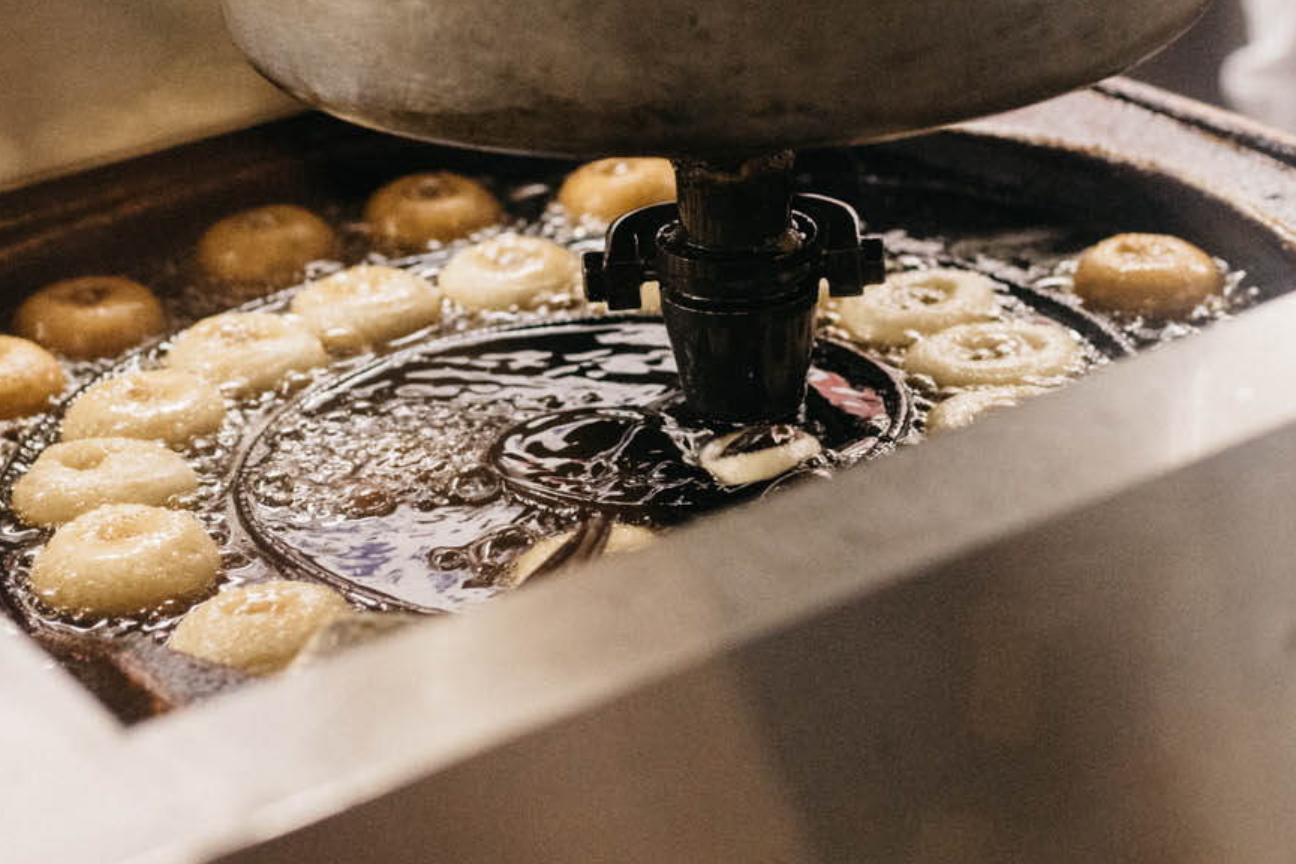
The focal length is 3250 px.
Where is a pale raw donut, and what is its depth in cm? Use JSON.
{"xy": [102, 478], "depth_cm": 84.5}
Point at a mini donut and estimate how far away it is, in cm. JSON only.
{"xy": [123, 562], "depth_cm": 80.6}
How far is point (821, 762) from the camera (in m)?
0.574
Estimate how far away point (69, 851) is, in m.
0.524
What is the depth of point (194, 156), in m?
1.023
